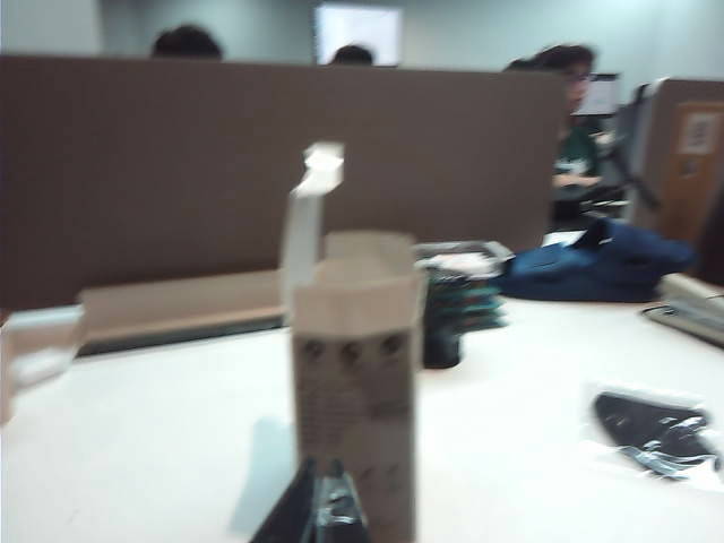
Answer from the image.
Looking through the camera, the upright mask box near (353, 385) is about 30.5 centimeters away.
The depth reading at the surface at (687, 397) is 54.0 centimeters.
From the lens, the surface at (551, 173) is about 93.4 centimeters away.
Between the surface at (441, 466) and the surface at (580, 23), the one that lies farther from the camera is the surface at (580, 23).
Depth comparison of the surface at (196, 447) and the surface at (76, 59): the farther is the surface at (76, 59).
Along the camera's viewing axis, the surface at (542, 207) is 95.1 centimeters out.
